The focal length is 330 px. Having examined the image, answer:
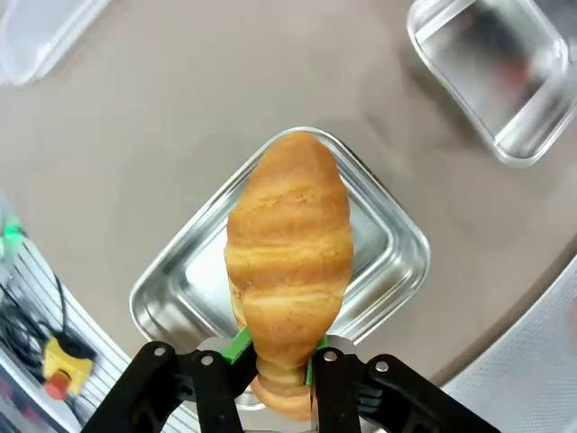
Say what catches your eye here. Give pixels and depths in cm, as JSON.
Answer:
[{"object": "croissant", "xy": [288, 261], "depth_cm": 10.7}, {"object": "open steel container", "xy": [180, 288], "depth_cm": 25.2}]

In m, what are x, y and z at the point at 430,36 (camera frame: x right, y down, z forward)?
(0.107, -0.141, 0.204)

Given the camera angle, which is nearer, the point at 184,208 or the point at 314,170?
the point at 314,170

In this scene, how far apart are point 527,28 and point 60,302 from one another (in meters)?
0.702

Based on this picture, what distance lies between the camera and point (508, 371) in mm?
258

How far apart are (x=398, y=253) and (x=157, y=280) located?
0.575ft

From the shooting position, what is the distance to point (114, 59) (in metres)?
0.224

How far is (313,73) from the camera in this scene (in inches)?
8.67

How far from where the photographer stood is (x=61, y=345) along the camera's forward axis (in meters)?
0.409

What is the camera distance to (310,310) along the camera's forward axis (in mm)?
107

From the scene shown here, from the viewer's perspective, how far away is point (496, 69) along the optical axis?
205 mm

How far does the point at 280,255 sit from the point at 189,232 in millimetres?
107

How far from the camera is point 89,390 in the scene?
1.561ft

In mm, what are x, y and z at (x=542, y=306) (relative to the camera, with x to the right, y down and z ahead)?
(245, 81, 242)

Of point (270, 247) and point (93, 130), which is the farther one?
point (93, 130)

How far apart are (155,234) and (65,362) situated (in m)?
0.348

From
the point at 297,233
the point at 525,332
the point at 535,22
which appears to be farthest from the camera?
the point at 525,332

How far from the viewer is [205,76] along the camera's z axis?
8.85 inches
